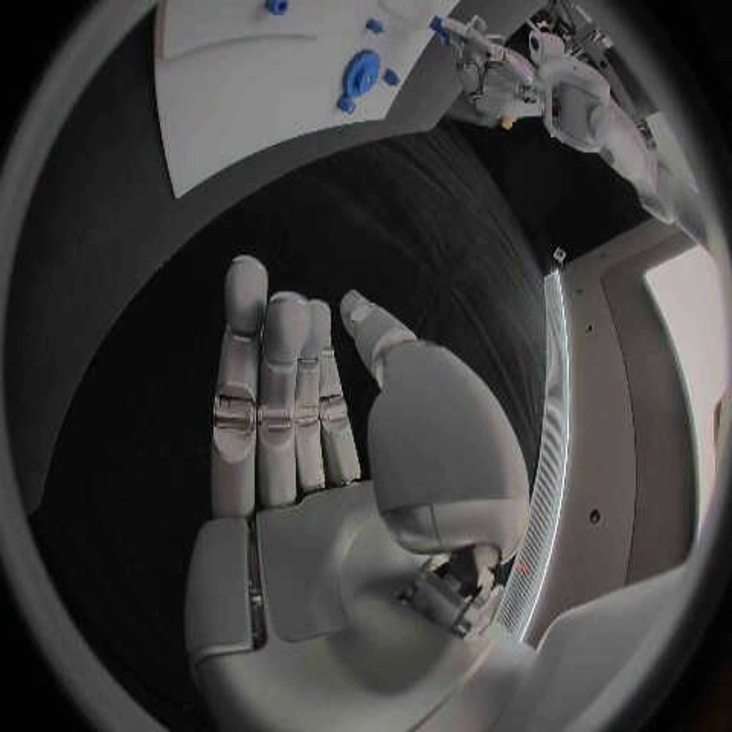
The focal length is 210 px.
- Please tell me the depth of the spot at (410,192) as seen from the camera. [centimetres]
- Close to 101.3 centimetres.
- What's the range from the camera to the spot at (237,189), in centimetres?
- Roughly 19.6 centimetres.
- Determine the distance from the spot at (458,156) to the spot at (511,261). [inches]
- Around 39.1 inches.
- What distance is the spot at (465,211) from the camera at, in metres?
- The depth is 1.263 metres.
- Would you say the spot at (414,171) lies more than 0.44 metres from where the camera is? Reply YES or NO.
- YES
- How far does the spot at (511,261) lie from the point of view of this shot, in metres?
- I'd estimate 1.489 metres.
